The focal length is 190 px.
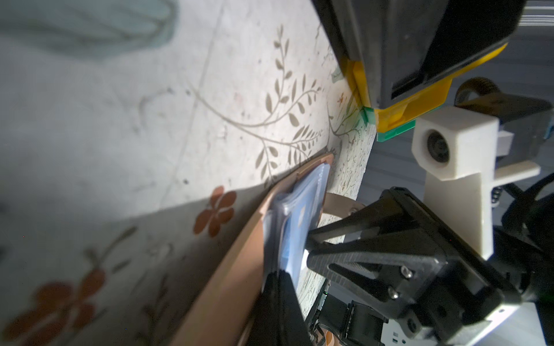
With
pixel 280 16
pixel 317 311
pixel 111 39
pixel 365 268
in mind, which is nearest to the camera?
pixel 111 39

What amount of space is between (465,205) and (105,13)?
164 mm

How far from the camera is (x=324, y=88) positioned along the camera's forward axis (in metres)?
0.112

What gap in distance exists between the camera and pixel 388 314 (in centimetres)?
13.5

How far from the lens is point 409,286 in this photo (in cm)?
12.2

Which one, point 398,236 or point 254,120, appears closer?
point 254,120

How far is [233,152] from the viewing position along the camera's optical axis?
0.060 meters

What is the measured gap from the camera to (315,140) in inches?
4.91

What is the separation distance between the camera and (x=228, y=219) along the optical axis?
0.068 m

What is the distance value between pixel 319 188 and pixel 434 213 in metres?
0.087

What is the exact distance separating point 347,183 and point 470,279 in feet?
0.745

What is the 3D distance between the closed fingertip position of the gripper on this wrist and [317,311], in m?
0.418

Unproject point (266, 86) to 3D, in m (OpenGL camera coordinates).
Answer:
(-0.003, 0.027, -0.066)

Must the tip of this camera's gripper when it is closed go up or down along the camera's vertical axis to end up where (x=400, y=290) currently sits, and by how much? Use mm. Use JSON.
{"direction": "down", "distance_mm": 21}

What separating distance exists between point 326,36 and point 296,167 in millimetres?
63

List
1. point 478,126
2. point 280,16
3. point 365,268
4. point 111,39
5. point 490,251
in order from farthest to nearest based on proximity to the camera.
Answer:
1. point 365,268
2. point 490,251
3. point 478,126
4. point 280,16
5. point 111,39

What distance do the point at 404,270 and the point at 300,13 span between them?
5.59 inches

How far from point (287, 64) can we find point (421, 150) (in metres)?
0.098

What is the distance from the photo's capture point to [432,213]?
0.466ft

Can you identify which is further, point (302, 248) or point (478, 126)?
point (302, 248)

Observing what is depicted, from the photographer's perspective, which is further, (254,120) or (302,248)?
(302,248)

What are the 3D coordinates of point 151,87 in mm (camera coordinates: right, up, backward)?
(-23, 15, -36)

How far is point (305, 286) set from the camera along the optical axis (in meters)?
0.257

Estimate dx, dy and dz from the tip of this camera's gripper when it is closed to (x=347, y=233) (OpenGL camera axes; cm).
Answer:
(5.1, 1.0, -4.3)

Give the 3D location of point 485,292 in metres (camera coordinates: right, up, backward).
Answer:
(0.111, -0.060, -0.103)

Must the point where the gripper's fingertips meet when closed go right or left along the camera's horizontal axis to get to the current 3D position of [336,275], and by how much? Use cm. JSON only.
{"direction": "right", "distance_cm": 4.1}

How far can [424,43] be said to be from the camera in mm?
76
